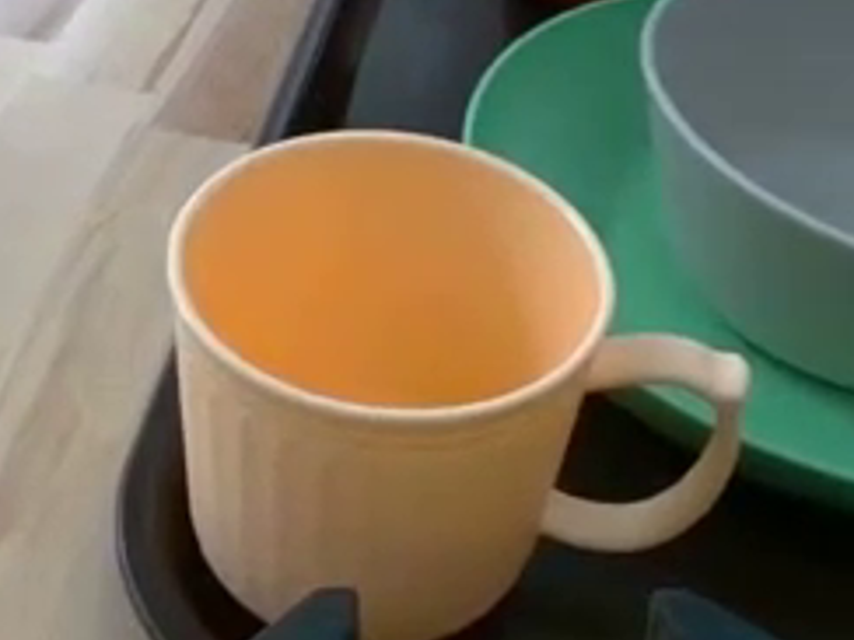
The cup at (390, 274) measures 10.8cm across.
